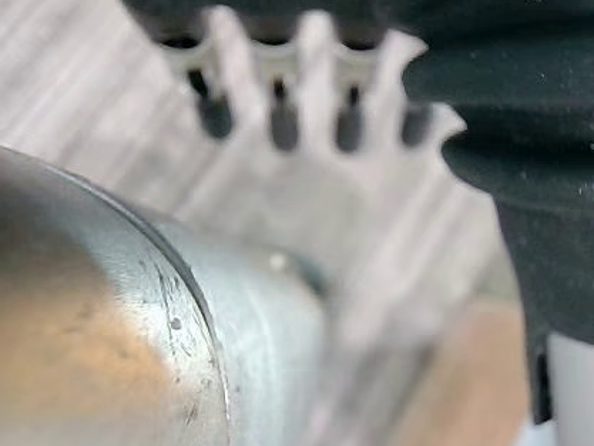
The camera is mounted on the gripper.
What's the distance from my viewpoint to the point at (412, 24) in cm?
6.8
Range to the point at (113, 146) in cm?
48.5
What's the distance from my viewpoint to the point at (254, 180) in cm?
51.5
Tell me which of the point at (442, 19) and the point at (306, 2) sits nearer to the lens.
point at (442, 19)
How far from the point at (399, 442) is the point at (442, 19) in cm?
58.0
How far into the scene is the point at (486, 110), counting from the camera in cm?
6.5
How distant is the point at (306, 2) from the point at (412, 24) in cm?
3.9
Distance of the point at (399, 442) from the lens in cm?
54.1
